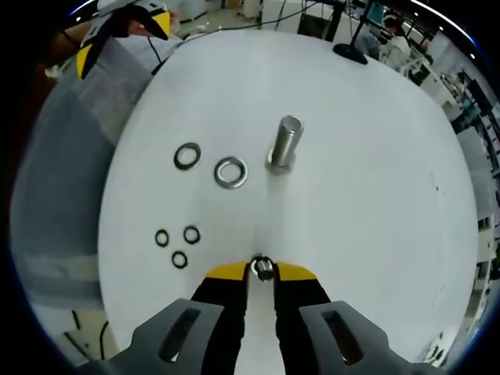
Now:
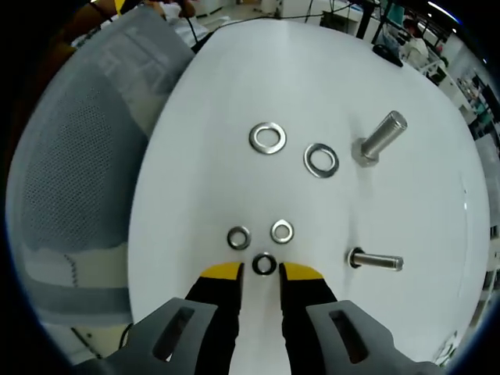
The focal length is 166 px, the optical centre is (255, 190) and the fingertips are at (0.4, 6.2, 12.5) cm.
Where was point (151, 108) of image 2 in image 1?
[117, 122]
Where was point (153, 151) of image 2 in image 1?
[116, 168]
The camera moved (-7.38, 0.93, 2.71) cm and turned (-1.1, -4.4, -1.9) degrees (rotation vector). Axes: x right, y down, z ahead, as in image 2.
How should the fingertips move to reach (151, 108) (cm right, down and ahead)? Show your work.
Match in image 1: (117, 122)
Lens distortion: too large to triangulate
Depth ≈ 18.3 cm
Right of the camera ≈ -15.1 cm
Down from the camera ≈ -11.8 cm
Offset = (right, down, depth) - fingertips = (-15.1, -11.8, 18.3) - (0.4, 6.2, 12.5) = (-15.5, -18.0, 5.8) cm
Between the fingers? no
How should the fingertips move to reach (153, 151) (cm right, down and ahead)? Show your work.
Match in image 1: (116, 168)
Lens distortion: too large to triangulate
Depth ≈ 15.6 cm
Right of the camera ≈ -11.4 cm
Down from the camera ≈ -4.3 cm
Offset = (right, down, depth) - fingertips = (-11.4, -4.3, 15.6) - (0.4, 6.2, 12.5) = (-11.8, -10.5, 3.1) cm
Between the fingers? no
